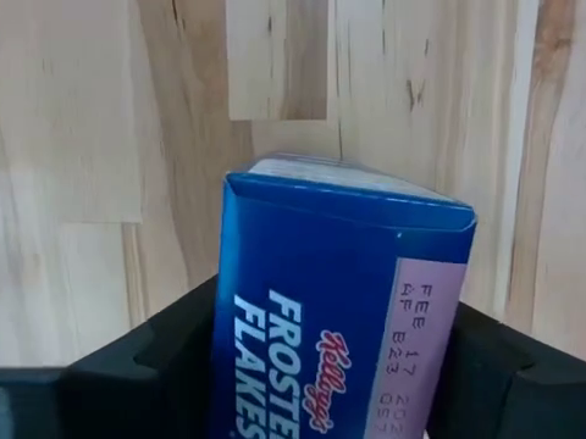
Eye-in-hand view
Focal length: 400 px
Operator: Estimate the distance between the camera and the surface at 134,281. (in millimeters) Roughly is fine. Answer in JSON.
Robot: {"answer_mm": 196}
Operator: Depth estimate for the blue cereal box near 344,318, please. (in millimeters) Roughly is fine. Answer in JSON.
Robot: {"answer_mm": 64}
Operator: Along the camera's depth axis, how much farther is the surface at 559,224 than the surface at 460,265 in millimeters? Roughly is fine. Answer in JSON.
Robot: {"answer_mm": 123}
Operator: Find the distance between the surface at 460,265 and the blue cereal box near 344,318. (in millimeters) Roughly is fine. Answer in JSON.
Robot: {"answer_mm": 21}
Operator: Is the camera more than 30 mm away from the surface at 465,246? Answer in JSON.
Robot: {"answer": true}
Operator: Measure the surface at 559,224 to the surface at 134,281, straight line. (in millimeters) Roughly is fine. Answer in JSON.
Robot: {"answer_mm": 207}
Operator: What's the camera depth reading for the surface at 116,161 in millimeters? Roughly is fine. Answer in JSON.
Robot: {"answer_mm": 184}
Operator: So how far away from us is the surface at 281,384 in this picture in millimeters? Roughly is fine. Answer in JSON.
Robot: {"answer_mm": 67}
